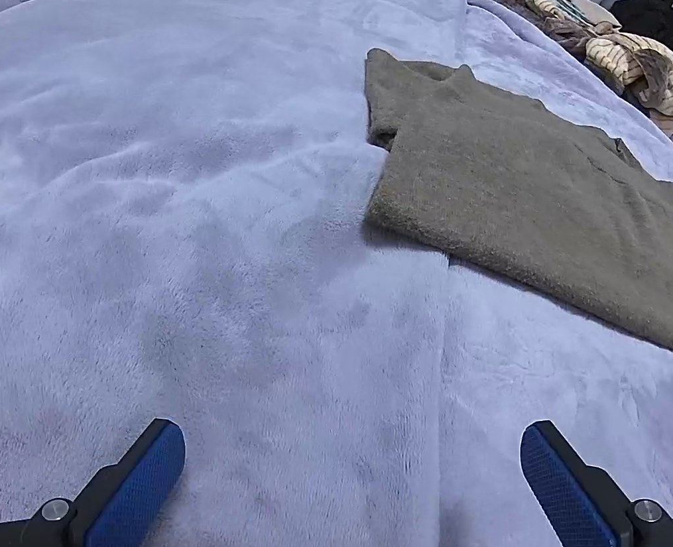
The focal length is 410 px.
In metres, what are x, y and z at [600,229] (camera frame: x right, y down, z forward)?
(0.203, -0.038, 0.269)

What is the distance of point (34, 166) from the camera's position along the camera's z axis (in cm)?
17.7

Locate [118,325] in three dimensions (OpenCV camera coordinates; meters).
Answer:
(-0.079, 0.017, 0.133)

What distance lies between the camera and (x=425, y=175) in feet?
0.777

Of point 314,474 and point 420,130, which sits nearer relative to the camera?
point 314,474

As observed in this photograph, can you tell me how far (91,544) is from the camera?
0.055 metres

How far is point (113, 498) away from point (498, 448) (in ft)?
0.479

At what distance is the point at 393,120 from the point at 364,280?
14.1 centimetres

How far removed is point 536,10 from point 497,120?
796mm

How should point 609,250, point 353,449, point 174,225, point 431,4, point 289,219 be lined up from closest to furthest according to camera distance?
point 353,449
point 174,225
point 289,219
point 609,250
point 431,4

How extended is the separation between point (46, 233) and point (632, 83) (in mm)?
915

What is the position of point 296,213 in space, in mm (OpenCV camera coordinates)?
(-20, -30, 198)

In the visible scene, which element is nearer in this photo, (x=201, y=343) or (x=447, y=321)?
(x=201, y=343)

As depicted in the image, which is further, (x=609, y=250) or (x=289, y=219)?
(x=609, y=250)

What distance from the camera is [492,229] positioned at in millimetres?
228

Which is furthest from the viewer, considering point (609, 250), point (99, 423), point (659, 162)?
point (659, 162)

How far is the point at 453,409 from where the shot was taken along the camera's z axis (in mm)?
161

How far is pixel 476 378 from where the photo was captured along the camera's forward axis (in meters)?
0.173

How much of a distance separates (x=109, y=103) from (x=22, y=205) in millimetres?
105

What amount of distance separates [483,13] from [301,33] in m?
0.502

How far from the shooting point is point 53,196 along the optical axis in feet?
0.519

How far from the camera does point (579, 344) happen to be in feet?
0.666

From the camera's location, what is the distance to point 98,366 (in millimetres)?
121
